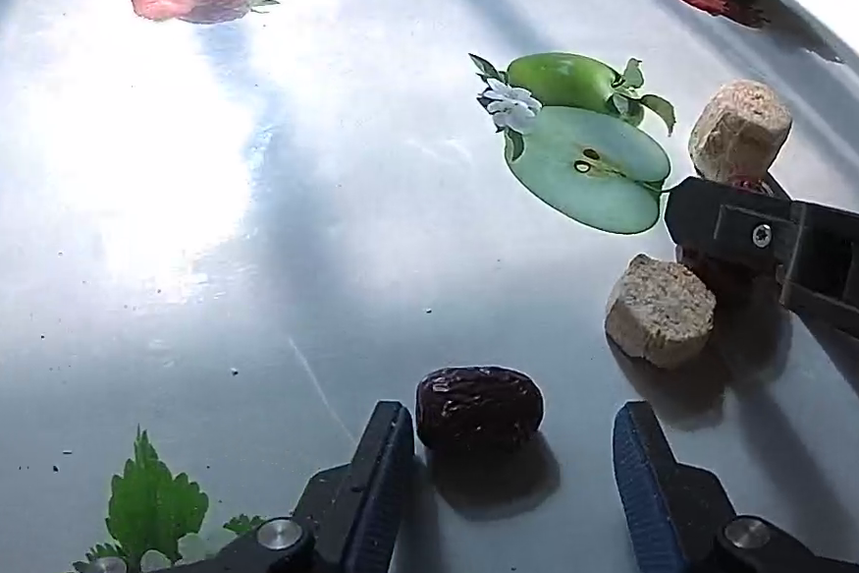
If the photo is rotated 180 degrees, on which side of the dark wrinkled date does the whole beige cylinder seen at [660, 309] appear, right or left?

left

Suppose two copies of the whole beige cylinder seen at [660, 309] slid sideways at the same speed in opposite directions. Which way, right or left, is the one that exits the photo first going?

right

